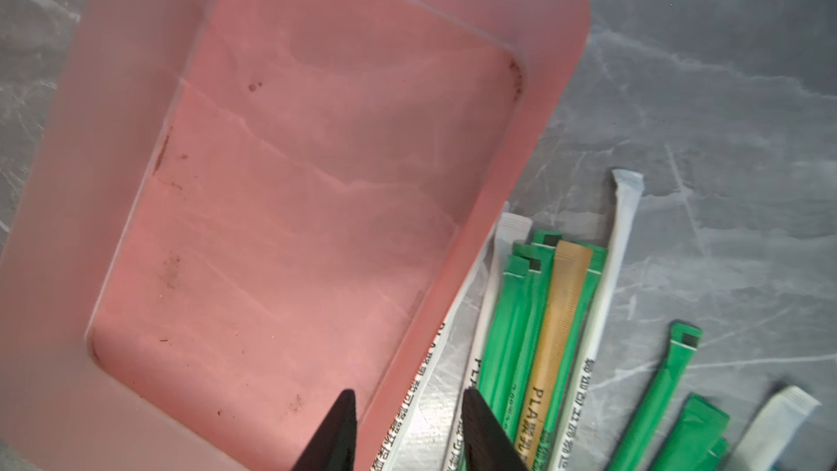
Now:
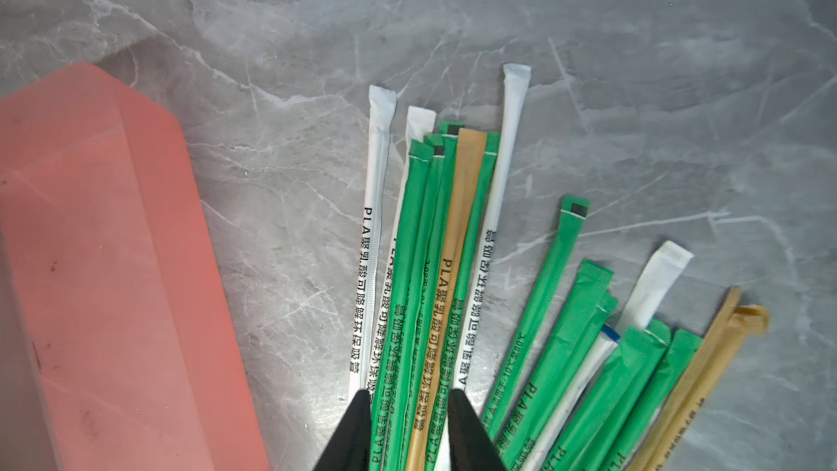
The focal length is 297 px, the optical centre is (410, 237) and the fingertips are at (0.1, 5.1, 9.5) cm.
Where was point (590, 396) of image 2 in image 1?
out of view
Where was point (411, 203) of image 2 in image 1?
[500, 323]
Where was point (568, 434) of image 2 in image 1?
out of view
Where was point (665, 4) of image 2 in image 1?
[802, 120]
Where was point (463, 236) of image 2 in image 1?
[558, 364]
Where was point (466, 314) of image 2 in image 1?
[557, 450]
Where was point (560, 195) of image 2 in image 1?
[668, 320]
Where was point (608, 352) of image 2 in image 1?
out of view
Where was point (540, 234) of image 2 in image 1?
[642, 362]
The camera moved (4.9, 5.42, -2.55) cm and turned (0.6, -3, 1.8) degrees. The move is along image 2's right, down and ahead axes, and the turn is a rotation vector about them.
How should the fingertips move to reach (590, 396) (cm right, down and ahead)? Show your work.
Match in image 1: out of view, so can't triangulate
Estimated depth: about 15.0 cm
Right of the camera: about 9.1 cm
Down from the camera: about 7.5 cm
From the fingertips = (right, down, depth) - fingertips = (9.1, 7.5, 15.0) - (0.1, 5.1, 9.5) = (9.0, 2.4, 5.5) cm
Between the fingers? no
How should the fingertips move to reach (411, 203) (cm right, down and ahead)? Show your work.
Match in image 1: (500, 323)
Lens distortion: small
With the camera's turn undone = (500, 323) rotated by (-0.6, 3, -1.8) degrees = (520, 325)
Parallax in y = 325 - 203 = 122 px
Pixels from centre = 325 - 237 = 88 px
Depth = (focal length * move down - pixels from centre * move ahead) / parallax = (297 * 5.42 - 88 * (-2.55)) / 122 = (1609.74 - (-224.4)) / 122 = 1834.14 / 122 = 15.0 cm
Right of the camera = (x - centre x) * depth / focal length = (411 - 410) * 15.0 / 297 = 0.1 cm
Down from the camera = (y - centre y) * depth / focal length = (203 - 237) * 15.0 / 297 = -1.7 cm
From the fingertips = (right, down, depth) - fingertips = (0.1, -1.7, 15.0) - (0.1, 5.1, 9.5) = (0.0, -6.8, 5.5) cm
Between the fingers? no
